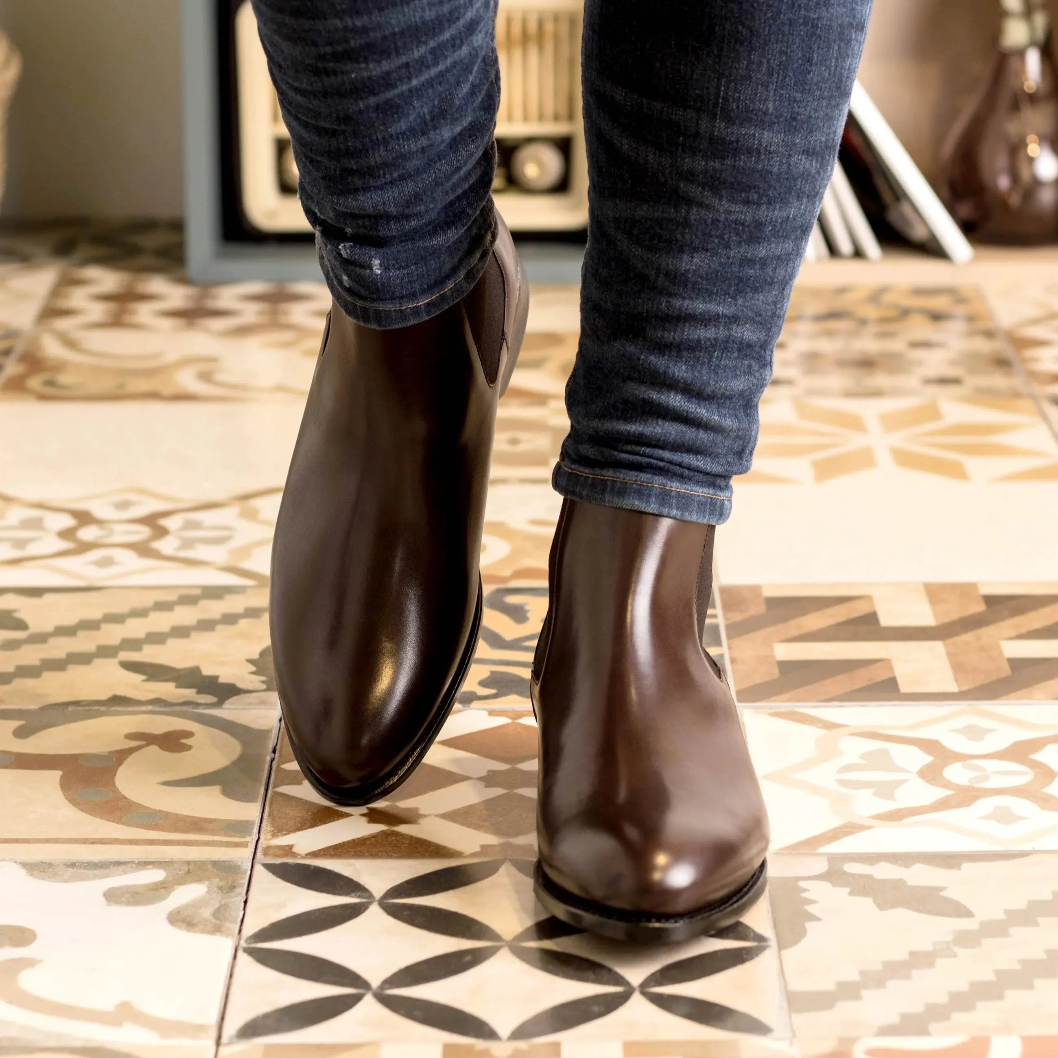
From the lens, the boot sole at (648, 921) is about ninety-seven centimetres away.
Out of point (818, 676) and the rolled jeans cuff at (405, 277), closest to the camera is the rolled jeans cuff at (405, 277).
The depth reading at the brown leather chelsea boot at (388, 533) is one hundred eight centimetres.
